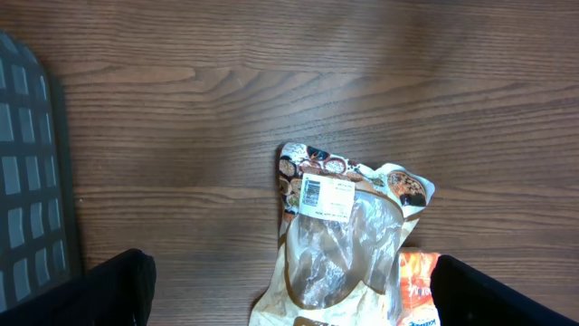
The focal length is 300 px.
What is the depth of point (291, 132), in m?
0.312
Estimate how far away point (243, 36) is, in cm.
30.3
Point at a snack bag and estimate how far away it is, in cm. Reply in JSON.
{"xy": [350, 203], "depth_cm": 27.1}
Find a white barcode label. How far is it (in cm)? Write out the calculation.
Position in the image: (327, 196)
Edge pixels: (300, 193), (353, 202)
Apparent size = sqrt((353 - 300)**2 + (202 - 193)**2) = 54 px
Physical size ~ 4.9 cm
Distance = focal length * physical size / apparent size = 300 * 4.9 / 54 = 27.2 cm
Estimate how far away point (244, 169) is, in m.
0.309
